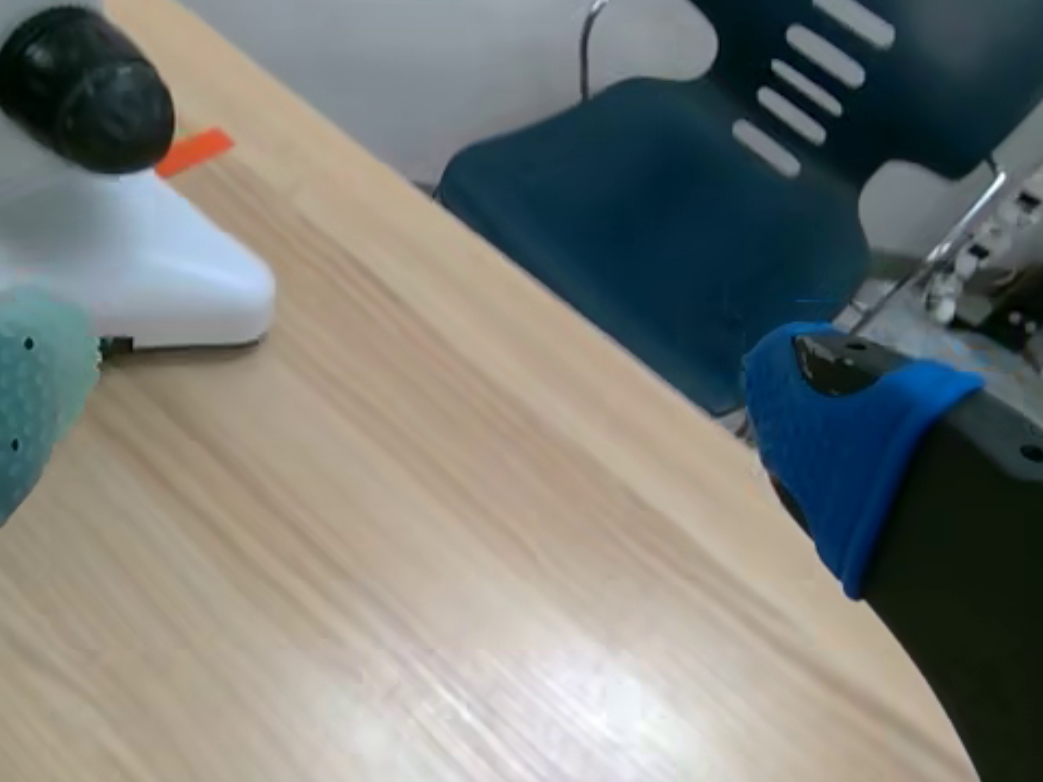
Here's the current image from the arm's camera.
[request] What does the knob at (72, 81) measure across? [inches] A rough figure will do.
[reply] It measures about 3 inches.
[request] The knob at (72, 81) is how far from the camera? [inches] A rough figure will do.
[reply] Depth: 12 inches.
